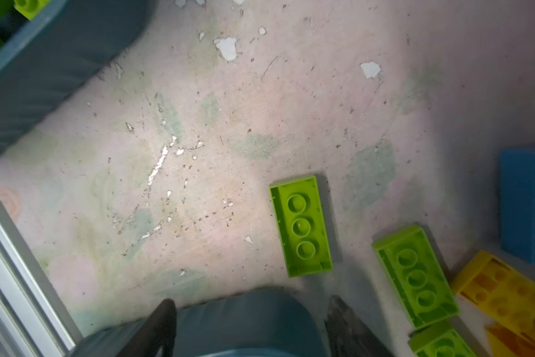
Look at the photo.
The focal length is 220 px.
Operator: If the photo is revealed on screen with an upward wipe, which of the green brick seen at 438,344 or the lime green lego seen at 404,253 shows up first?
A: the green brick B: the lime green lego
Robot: A
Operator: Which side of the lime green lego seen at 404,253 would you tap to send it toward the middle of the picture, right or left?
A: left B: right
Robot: B
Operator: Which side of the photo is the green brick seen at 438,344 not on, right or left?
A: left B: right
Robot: A
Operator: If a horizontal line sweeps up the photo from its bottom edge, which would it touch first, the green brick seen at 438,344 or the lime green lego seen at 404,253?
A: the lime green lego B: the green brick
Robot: B
